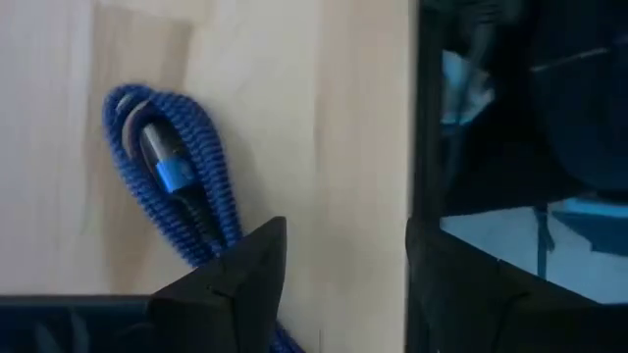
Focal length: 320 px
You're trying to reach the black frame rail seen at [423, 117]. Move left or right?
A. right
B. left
A.
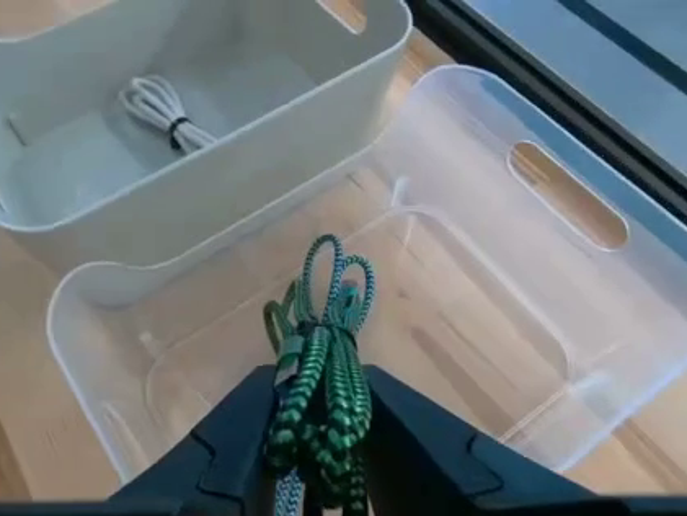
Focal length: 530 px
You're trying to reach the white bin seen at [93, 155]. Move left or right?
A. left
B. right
A.
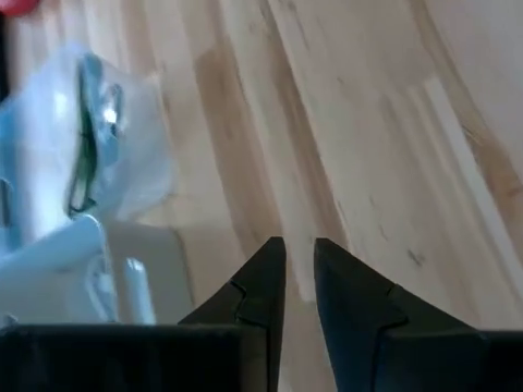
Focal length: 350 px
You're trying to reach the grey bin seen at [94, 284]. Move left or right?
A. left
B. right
A.
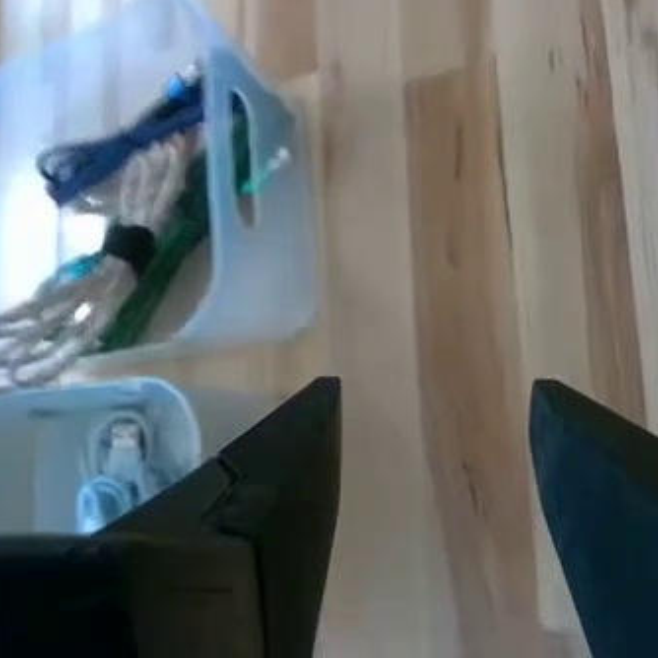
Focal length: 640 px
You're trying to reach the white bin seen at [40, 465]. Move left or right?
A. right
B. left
B.
